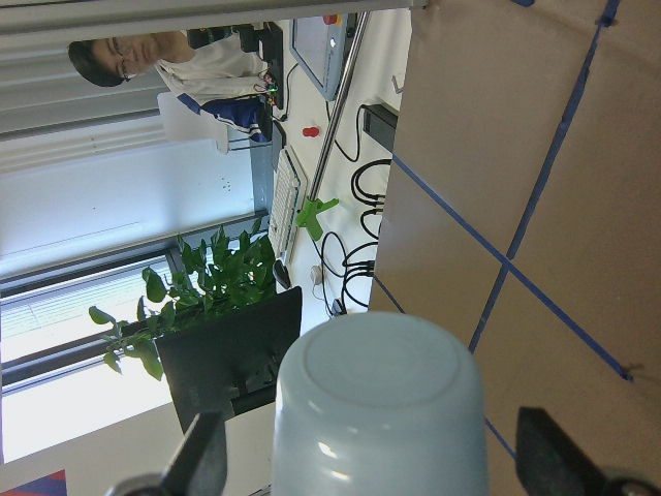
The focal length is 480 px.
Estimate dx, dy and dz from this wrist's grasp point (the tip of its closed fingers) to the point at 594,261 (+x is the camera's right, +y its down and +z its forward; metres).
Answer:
(0.222, -0.045, 0.270)

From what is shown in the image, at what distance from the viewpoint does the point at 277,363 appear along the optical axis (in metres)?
1.19

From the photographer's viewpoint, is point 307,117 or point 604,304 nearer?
point 604,304

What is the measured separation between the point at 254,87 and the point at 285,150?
0.41 m

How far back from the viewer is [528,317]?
1.732 ft

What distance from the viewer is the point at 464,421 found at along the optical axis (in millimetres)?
121

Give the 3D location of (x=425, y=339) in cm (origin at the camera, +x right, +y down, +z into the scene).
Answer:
(2.5, 2.7, 13.5)

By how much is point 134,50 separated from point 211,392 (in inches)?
36.73

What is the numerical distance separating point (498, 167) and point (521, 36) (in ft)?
0.42

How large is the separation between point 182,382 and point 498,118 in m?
0.88

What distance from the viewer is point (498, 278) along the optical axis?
1.813ft

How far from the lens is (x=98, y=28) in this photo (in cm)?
39.5

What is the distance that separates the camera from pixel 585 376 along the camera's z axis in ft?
1.56

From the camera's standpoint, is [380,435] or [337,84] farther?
[337,84]

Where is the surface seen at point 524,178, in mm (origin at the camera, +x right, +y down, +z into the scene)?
(187, -67, 476)

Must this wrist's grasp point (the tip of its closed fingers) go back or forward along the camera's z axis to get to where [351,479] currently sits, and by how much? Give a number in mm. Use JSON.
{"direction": "back", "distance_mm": 43}

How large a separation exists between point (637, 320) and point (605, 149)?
14.9 cm

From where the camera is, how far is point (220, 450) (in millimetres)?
139

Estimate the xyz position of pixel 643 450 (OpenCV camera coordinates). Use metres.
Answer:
(0.284, 0.189, 0.437)

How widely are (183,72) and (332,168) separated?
0.73 m

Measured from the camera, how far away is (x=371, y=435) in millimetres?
116

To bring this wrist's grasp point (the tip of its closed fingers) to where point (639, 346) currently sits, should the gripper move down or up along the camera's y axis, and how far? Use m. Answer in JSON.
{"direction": "down", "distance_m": 0.028}

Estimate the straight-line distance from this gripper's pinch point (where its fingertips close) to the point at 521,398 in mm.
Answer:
484

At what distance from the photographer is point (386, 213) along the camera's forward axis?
29.45 inches

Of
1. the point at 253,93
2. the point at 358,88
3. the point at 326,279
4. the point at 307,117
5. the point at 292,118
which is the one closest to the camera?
the point at 358,88

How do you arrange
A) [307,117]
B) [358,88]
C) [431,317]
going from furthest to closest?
[307,117], [358,88], [431,317]

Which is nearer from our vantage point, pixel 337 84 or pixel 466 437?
pixel 466 437
